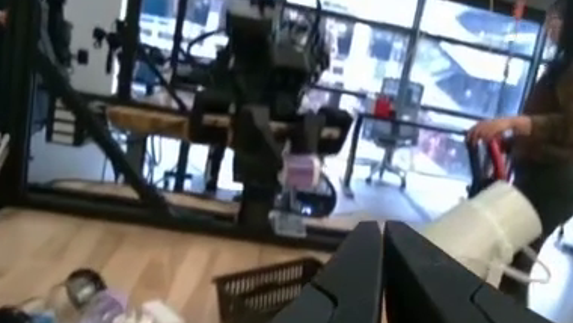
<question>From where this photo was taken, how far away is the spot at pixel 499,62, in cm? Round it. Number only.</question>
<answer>445</answer>
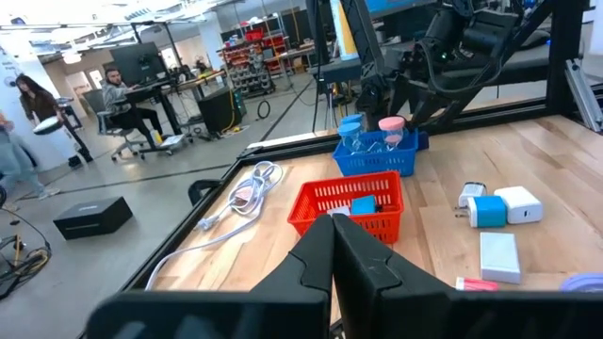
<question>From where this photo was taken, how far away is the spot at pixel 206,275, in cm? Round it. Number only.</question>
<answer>44</answer>
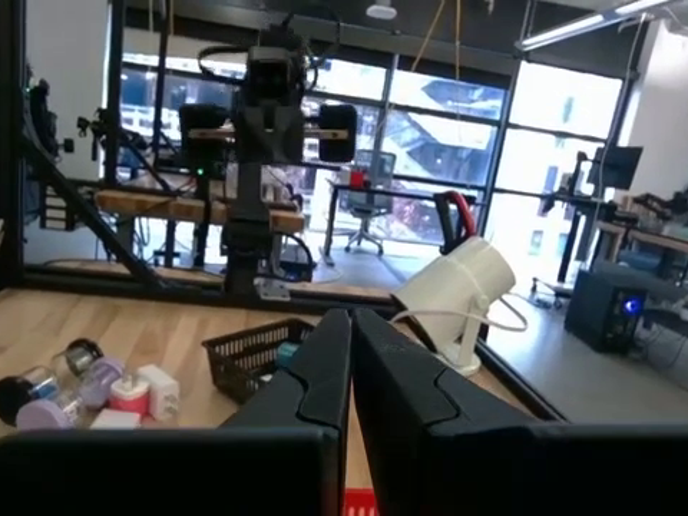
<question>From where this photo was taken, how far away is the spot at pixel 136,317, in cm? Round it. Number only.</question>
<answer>66</answer>
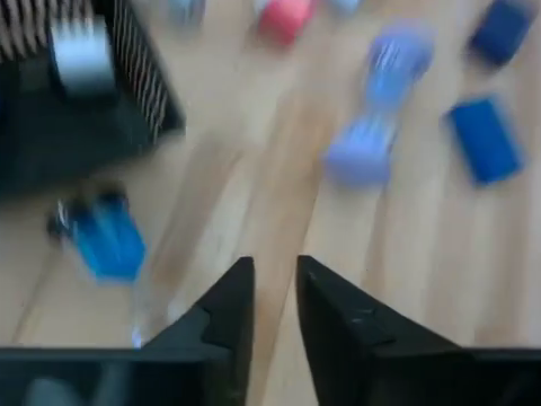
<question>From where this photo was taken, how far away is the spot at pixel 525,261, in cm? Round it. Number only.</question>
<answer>28</answer>
